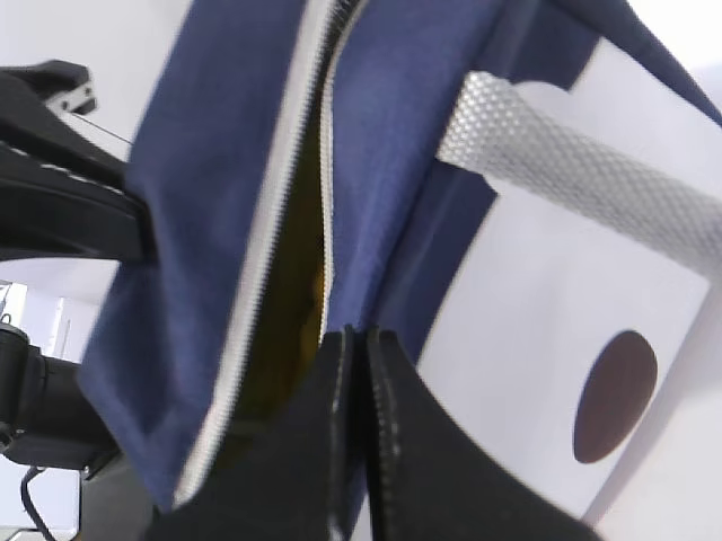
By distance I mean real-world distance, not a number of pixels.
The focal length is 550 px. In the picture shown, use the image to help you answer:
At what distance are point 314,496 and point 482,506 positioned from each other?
1.9cm

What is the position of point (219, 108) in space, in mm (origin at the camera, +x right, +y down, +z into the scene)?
(-44, -44, 171)

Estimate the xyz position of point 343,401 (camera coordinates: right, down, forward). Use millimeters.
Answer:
(-3, 24, 87)

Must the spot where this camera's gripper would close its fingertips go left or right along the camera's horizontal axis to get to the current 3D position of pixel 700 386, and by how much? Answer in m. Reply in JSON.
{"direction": "right", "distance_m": 0.149}

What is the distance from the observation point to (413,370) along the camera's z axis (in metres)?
0.097

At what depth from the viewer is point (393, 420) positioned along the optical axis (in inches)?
3.22

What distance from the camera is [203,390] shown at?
0.173 metres

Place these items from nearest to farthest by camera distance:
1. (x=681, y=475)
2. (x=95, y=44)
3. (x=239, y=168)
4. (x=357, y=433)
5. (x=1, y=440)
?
(x=357, y=433), (x=239, y=168), (x=681, y=475), (x=1, y=440), (x=95, y=44)

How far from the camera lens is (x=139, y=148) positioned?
18.6 centimetres

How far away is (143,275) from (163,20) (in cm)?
76.6

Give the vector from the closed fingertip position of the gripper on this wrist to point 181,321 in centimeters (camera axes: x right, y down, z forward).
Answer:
(-5.7, -0.3, 5.6)

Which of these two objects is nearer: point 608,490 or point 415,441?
point 415,441

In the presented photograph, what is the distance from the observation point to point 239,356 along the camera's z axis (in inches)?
6.56

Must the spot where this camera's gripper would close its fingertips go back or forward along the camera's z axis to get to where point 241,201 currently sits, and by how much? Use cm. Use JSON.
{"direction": "forward", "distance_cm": 4.9}

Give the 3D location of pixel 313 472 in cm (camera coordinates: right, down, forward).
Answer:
(-0.6, 2.7, 6.8)

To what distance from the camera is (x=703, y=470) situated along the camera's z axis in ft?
0.771

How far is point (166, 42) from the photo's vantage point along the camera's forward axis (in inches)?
33.96

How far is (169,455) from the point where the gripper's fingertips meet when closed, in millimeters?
94

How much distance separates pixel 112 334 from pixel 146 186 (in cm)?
5.7

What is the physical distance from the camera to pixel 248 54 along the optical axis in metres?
0.167

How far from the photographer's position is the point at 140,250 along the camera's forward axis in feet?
0.659

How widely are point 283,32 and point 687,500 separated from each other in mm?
244

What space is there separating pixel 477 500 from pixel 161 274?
149 millimetres

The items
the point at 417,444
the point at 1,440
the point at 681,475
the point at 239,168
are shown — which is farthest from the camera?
the point at 1,440

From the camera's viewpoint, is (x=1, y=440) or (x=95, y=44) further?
(x=95, y=44)

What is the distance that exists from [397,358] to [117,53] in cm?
89.2
